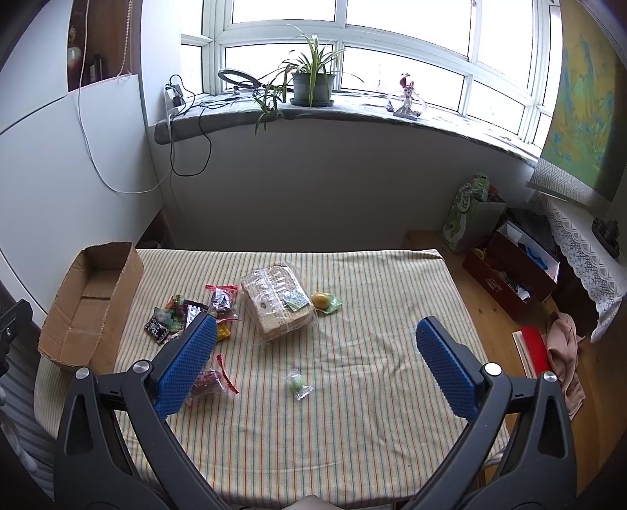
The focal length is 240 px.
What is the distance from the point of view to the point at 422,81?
1103 millimetres

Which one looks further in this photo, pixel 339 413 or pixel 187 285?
pixel 187 285

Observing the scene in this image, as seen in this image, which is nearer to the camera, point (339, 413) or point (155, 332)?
point (339, 413)

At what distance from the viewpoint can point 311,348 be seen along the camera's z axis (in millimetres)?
313

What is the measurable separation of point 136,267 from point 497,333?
958 mm

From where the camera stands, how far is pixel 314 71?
1.820 ft

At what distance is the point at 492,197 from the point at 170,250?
1029mm

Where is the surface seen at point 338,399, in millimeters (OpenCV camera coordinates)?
(30, 187, 256)

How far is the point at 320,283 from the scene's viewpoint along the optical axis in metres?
0.397

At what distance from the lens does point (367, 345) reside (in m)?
0.317

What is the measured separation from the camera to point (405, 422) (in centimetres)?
22.8

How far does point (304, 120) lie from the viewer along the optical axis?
62.5 centimetres

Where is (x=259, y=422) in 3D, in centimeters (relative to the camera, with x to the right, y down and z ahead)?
(-6.5, 20.7, 22.7)

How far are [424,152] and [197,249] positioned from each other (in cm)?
93.5

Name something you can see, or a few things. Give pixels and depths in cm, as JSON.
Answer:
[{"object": "red-tied candy bag", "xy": [214, 383], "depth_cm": 23.5}]

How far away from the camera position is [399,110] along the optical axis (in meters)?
0.667

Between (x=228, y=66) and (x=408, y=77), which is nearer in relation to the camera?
(x=408, y=77)

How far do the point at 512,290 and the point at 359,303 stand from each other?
63.3cm
